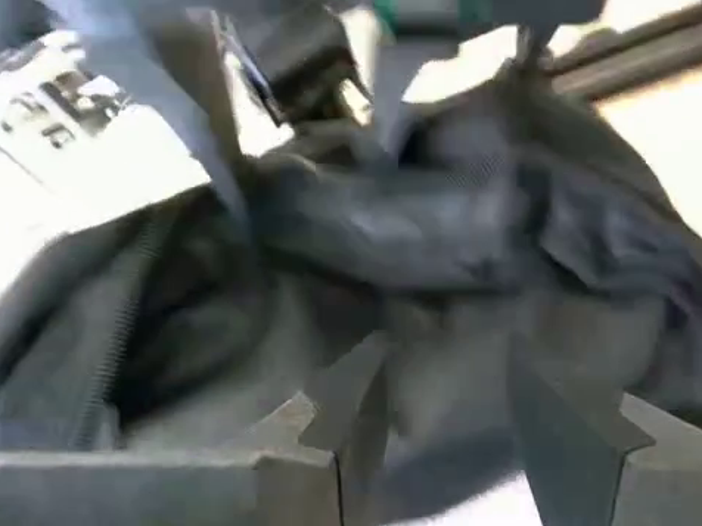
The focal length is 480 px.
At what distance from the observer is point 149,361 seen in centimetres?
18.8

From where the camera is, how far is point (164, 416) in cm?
17.9

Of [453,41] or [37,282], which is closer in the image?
[453,41]

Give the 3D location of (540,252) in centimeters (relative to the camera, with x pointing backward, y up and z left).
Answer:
(-17.7, 0.4, -7.3)

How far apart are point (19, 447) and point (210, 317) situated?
0.236ft

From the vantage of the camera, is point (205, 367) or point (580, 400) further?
point (205, 367)

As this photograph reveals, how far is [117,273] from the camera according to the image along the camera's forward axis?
0.184 m

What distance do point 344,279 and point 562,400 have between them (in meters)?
0.139

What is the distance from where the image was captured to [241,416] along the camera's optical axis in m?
0.177

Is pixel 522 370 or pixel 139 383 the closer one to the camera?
pixel 522 370

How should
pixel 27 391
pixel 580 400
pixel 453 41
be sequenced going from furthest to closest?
pixel 27 391
pixel 453 41
pixel 580 400

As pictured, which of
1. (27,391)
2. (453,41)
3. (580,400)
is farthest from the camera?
(27,391)

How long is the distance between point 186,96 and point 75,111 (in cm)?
343.8

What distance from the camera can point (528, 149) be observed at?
163 mm

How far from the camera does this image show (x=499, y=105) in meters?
0.168

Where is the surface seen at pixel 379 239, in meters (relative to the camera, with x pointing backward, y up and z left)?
(-0.188, 0.009, -0.012)

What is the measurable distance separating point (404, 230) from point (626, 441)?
132 millimetres

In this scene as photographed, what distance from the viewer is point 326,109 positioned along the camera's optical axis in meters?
0.399

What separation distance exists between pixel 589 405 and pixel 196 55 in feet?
0.534

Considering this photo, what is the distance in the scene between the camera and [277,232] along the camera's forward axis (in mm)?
206

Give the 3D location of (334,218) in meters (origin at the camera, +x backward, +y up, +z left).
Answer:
(-0.194, 0.018, 0.006)

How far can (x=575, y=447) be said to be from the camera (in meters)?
0.066

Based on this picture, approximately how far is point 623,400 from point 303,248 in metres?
0.152
